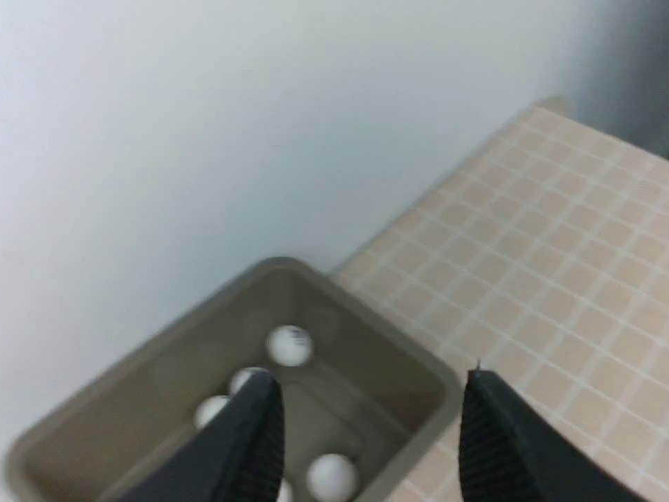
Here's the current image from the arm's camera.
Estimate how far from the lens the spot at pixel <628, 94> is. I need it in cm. 122.3 cm
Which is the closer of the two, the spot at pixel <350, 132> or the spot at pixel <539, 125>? the spot at pixel <350, 132>
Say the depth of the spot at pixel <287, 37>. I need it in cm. 46.4 cm
